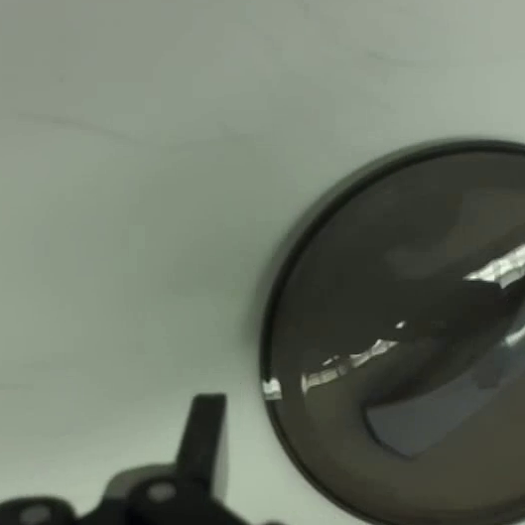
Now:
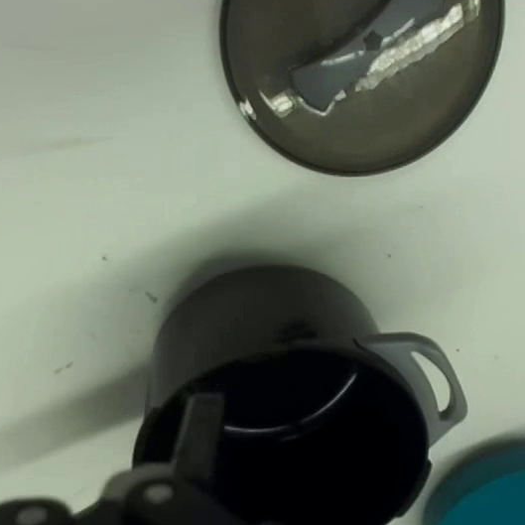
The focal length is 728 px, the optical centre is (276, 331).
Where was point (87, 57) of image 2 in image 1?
[72, 390]
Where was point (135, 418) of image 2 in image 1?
out of view
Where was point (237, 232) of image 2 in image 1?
out of view
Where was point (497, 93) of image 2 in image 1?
out of view
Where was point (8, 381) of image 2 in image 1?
out of view
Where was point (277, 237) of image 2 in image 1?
out of view
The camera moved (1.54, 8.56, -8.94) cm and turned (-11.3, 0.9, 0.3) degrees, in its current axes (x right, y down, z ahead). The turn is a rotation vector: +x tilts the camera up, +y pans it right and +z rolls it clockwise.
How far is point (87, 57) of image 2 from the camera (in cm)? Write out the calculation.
Same point in image 1: (72, 390)
Lens distortion: small
Without the rotation = (72, 390) rotated by (11.3, -0.9, -0.3) degrees = (59, 247)
Disparity in y = 247 - 57 = 190 px
Pixels from centre = 247 - 331 = -84 px
Depth = (focal length · move down - pixels from centre · move ahead) / disparity = (728 · 8.56 - (-84) · (-8.94)) / 190 = (6231.68 - 750.96) / 190 = 5480.72 / 190 = 28.8 cm
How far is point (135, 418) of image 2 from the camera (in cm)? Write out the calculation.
Same point in image 1: out of view, so can't triangulate
Depth by eye ≈ 37.2 cm
